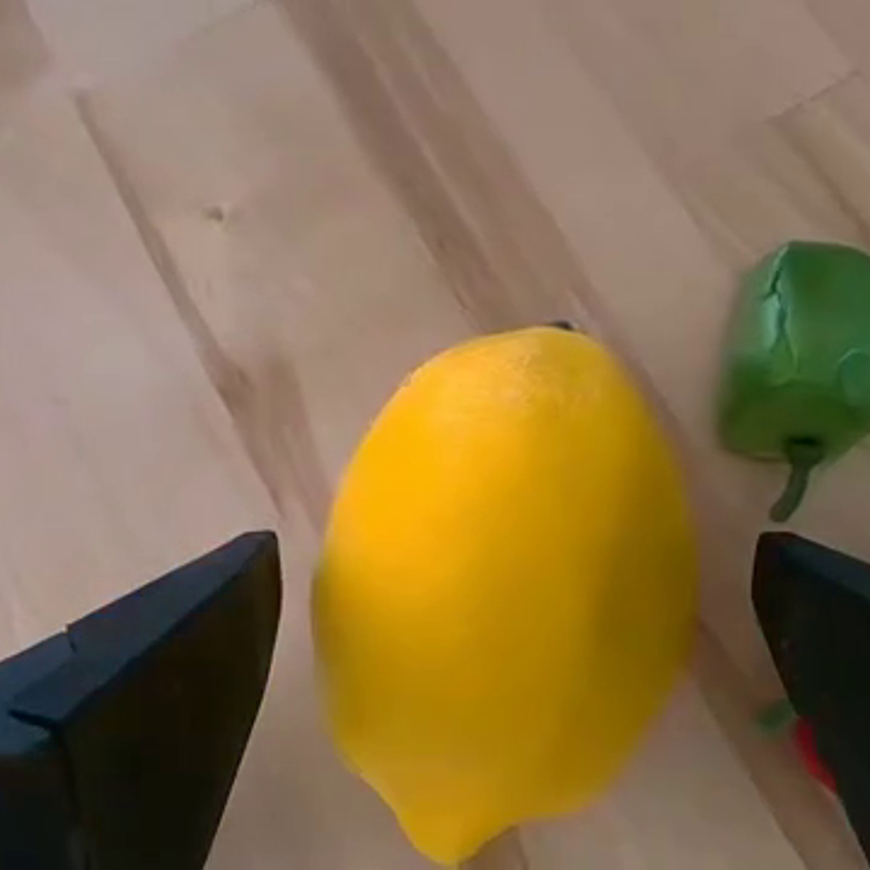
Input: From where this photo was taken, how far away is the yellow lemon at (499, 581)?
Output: 85 millimetres
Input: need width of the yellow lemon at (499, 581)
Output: 49 millimetres
